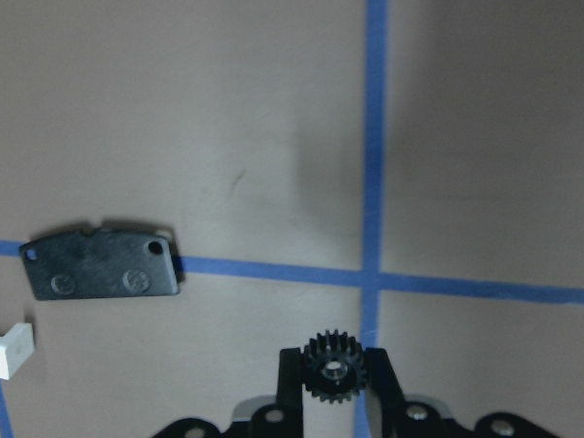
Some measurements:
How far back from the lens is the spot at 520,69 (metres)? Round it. Close to 0.20 m.
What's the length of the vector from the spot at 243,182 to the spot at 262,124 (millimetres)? Close to 32 mm.
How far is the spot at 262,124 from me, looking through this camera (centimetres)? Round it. That's 23 cm.
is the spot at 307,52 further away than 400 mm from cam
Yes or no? no
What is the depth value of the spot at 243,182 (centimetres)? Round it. Roughly 24 cm.
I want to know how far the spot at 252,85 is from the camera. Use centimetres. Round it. Depth: 22 cm.
